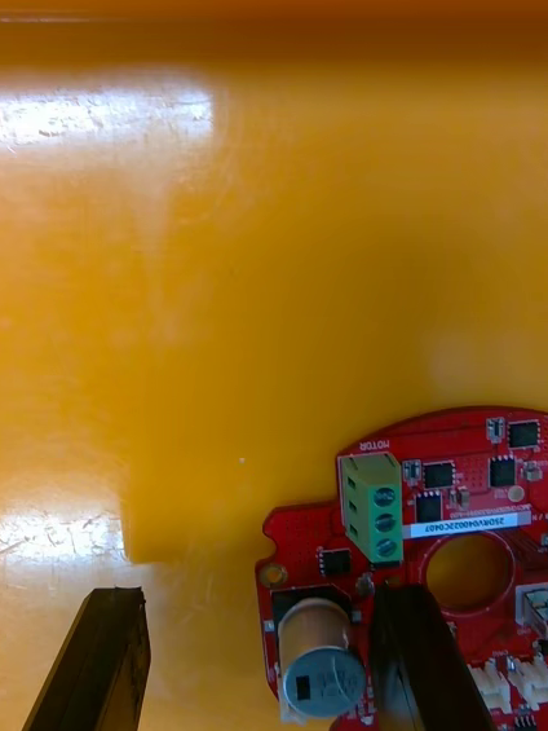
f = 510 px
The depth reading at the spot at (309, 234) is 9.1 cm.
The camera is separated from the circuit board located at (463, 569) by 11.4 cm.
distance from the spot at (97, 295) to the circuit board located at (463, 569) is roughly 9.7 cm
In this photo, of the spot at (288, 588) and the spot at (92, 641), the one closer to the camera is the spot at (92, 641).
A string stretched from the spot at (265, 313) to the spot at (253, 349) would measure 0.7 cm.
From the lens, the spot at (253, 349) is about 9.8 cm away.
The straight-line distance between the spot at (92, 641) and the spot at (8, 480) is 3.7 cm.
